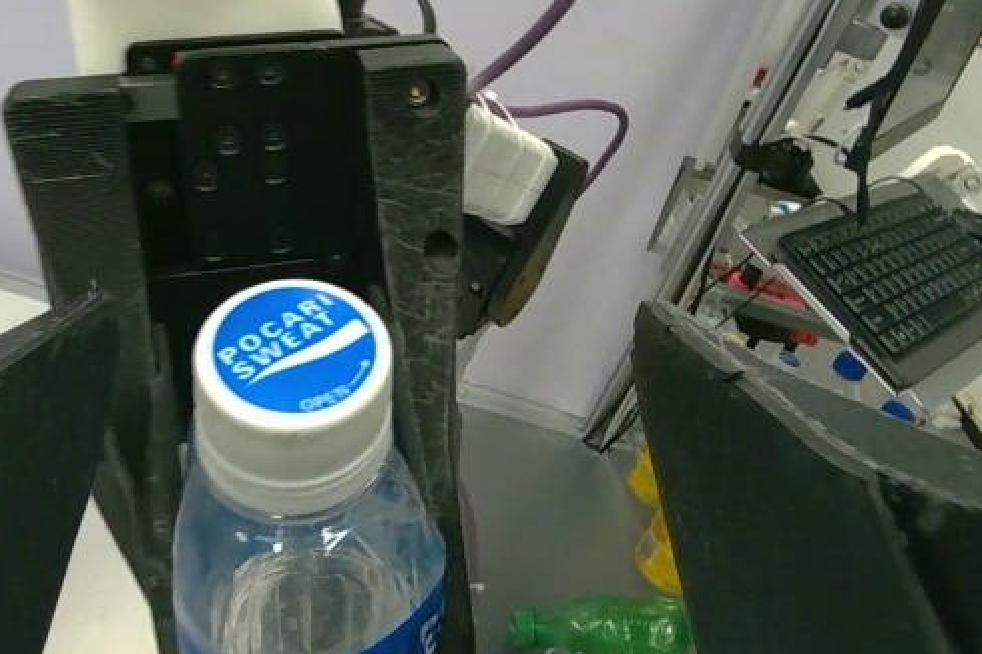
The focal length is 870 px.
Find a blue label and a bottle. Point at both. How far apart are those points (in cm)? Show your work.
Blue label: at (294, 340), depth ≈ 12.8 cm
Bottle: at (306, 536), depth ≈ 13.2 cm
Difference across the image ≈ 3.0 cm
Depth difference = 13.2 − 12.8 = 0.4 cm
Straight-line distance = √(difference across the image² + depth difference²) = √(3.0² + 0.4²) = 3.0 cm
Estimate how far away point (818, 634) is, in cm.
8.2
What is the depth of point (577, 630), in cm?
76.3
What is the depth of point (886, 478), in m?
0.075
